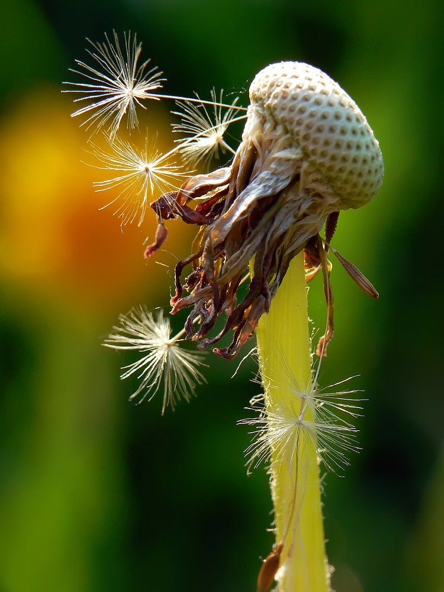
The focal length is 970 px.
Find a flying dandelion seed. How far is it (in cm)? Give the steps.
Location: (119, 86)
Edge pixels: (64, 82), (245, 109)
Size in pixels = √((245 − 64)² + (109 − 82)²) = 183 px
True size ≈ 1.5 cm
Depth = focal length × true size ÷ size in pixels = 970 × 1.5 ÷ 183 = 8.0 cm
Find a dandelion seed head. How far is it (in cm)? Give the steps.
Location: (322, 130)
Edge pixels: (271, 65), (374, 195)
Size in pixels = √((374 − 271)² + (195 − 65)²) = 166 px
True size ≈ 1.1 cm
Depth = focal length × true size ÷ size in pixels = 970 × 1.1 ÷ 166 = 6.4 cm
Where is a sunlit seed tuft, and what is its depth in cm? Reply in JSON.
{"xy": [306, 426], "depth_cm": 7.0}
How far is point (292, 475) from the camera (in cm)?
7.0
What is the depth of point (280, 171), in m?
0.063
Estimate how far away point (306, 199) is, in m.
0.064
